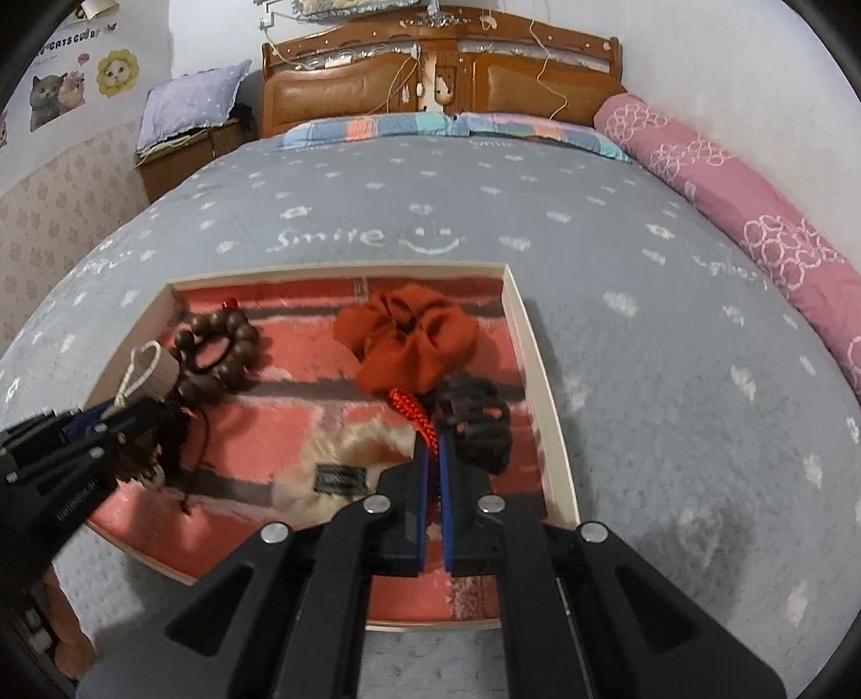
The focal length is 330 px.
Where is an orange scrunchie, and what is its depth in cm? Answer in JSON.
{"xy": [410, 336], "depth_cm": 17.8}
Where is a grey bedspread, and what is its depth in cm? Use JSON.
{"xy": [710, 416], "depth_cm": 18.4}
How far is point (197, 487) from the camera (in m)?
0.152
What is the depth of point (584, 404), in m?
0.202
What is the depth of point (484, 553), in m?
0.067
